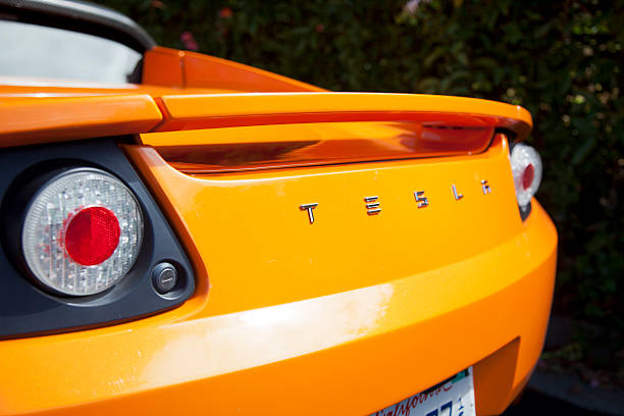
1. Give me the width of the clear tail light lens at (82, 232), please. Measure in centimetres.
13.7 centimetres
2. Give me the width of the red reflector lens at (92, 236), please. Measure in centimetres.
6.7 centimetres
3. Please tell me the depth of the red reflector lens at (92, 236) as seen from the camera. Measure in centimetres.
91.1 centimetres
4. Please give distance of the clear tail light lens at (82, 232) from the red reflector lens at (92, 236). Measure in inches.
0.4 inches
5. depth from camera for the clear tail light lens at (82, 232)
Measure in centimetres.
90.6 centimetres
